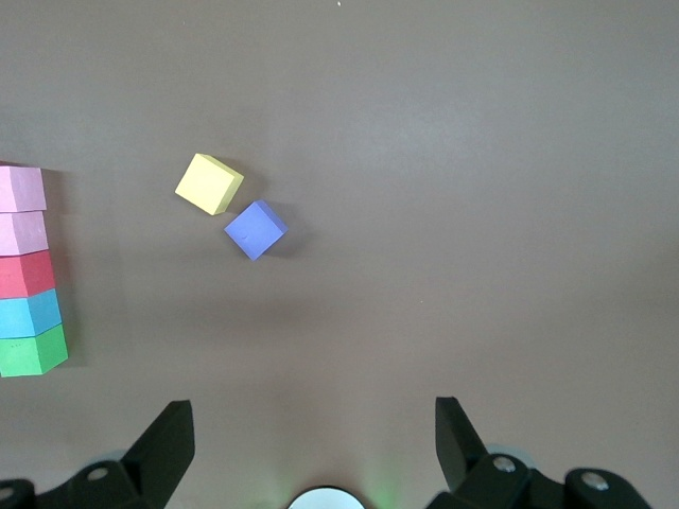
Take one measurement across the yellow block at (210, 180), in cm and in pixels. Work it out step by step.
Real size ≈ 6.7 cm
Edge pixels: (196, 205), (221, 163)
Size in the image = √((221 - 196)² + (205 - 163)²) = 49 px
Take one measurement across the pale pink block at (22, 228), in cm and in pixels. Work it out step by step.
Real size ≈ 5.9 cm
Edge pixels: (21, 212), (24, 253)
Size in the image = √((24 - 21)² + (253 - 212)²) = 41 px
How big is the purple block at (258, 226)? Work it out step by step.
Real size ≈ 6.7 cm
Edge pixels: (238, 245), (274, 213)
Size in the image = √((274 - 238)² + (245 - 213)²) = 48 px
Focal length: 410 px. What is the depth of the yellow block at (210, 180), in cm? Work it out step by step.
Depth = focal length · real size / size in the image = 410 · 6.7 / 49 = 56.1 cm
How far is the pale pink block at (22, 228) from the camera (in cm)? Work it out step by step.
Depth = focal length · real size / size in the image = 410 · 5.9 / 41 = 59.0 cm
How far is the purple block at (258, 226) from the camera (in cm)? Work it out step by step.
Depth = focal length · real size / size in the image = 410 · 6.7 / 48 = 57.2 cm
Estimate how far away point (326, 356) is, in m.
0.67
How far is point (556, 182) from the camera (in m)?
0.61
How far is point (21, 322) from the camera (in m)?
0.59
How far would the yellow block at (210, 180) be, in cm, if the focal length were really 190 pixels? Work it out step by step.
Depth = focal length · real size / size in the image = 190 · 6.7 / 49 = 26.0 cm
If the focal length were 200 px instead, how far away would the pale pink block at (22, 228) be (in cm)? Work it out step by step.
Depth = focal length · real size / size in the image = 200 · 5.9 / 41 = 28.8 cm
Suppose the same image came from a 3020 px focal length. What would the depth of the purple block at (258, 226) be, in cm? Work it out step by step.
Depth = focal length · real size / size in the image = 3020 · 6.7 / 48 = 421.5 cm
